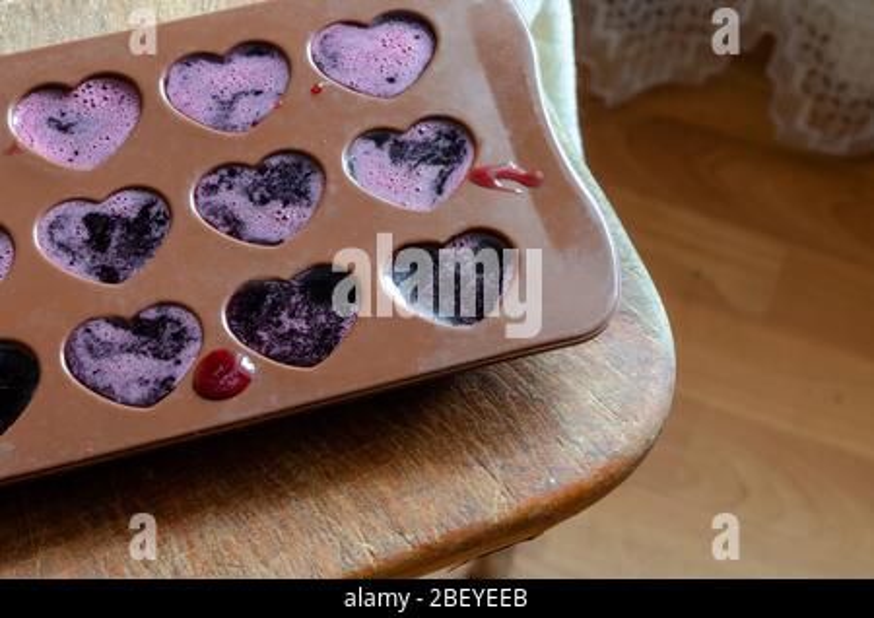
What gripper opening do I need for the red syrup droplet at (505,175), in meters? Approximately 0.006 metres.
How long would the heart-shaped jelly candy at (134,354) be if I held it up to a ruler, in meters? Approximately 0.030 metres.
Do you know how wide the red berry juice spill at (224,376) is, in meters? Approximately 0.013 metres.
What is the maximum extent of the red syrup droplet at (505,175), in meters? Approximately 0.017 metres.
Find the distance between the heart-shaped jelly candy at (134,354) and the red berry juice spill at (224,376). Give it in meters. Approximately 0.022 metres.
